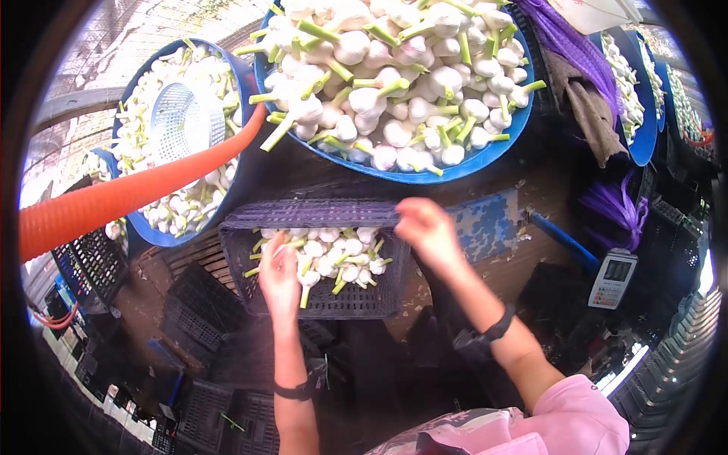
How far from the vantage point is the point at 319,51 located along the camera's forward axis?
28.5 centimetres

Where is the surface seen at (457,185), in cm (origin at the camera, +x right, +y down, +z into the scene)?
(36.5, -20.6, 95.5)

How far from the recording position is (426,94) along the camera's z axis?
1.364ft

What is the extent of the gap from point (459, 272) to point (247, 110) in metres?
0.49

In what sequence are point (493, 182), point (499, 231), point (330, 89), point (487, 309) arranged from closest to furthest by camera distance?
point (487, 309) → point (330, 89) → point (499, 231) → point (493, 182)

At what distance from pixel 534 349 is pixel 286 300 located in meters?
0.40

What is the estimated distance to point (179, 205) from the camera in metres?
0.48

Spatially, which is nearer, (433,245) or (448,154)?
(433,245)

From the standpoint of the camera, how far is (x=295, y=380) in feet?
0.97

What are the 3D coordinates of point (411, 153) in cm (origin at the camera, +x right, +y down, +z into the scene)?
(8.3, -17.7, 49.6)

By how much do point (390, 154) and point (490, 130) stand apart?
25.0cm

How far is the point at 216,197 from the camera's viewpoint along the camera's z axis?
0.48m

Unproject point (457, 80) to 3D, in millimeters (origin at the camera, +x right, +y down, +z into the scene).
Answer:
(160, -294, 357)

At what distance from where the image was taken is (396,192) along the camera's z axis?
0.76 meters

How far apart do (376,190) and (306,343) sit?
0.69 m

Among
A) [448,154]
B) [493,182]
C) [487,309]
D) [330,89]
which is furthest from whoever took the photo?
[493,182]

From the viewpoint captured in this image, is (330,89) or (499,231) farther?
(499,231)

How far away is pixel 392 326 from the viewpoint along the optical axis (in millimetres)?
1215

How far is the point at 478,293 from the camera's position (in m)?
0.31

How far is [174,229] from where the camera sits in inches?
20.20

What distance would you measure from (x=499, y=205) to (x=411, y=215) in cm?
71.1

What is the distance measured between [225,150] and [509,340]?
1.597 feet
